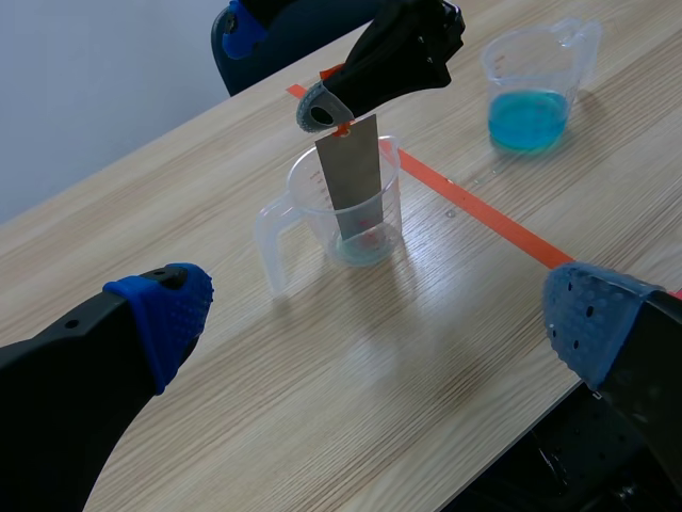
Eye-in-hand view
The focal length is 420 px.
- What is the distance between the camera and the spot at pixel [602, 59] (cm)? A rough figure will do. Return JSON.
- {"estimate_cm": 49}
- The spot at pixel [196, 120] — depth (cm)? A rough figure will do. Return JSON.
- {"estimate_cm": 64}
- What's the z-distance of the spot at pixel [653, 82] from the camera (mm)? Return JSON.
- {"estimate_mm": 447}
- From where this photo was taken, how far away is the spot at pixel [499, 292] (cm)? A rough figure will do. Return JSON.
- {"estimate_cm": 34}
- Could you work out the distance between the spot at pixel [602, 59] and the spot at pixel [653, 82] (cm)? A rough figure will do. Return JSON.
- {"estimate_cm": 7}
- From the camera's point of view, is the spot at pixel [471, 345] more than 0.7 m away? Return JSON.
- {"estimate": false}
